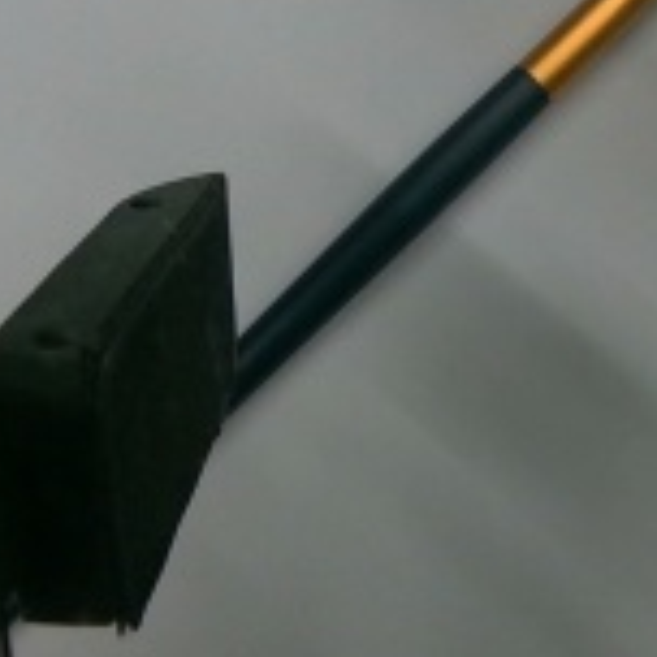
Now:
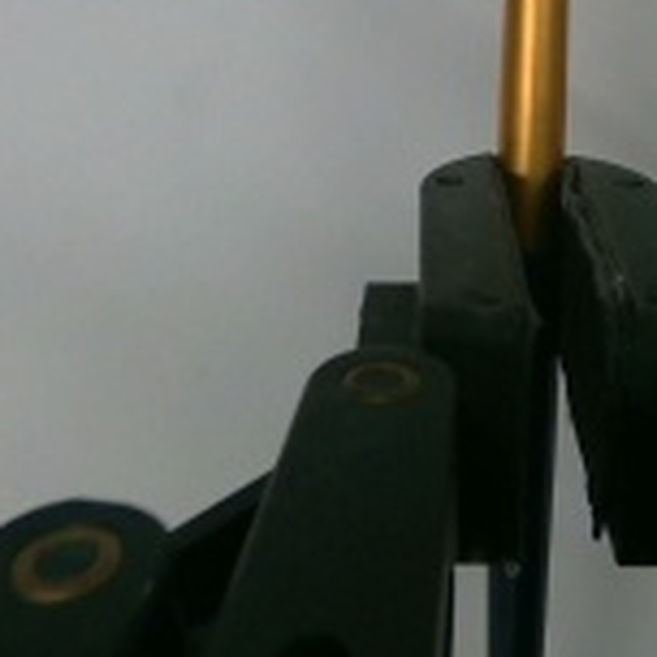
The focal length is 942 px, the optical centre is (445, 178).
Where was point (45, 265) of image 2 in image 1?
[6, 148]
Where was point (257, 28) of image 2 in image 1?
out of view
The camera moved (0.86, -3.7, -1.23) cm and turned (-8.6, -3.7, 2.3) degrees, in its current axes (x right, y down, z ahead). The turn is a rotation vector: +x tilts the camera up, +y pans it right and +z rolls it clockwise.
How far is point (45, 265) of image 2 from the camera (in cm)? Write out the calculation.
Same point in image 1: (6, 148)
Lens distortion: small
Corrected for the turn = (6, 148) rotated by (8.6, 3.7, -2.3) degrees = (69, 24)
Disparity in y = 24 - 265 = -241 px
Pixels from centre = 24 - 178 = -154 px
Depth = (focal length * move down - pixels from centre * move ahead) / disparity = (942 * (-3.7) - (-154) * (-1.23)) / (-241) = (-3485.4 - 189.42) / (-241) = -3674.82 / (-241) = 15.2 cm
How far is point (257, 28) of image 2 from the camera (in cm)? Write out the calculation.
Same point in image 1: out of view, so can't triangulate
Depth by eye ≈ 15.0 cm
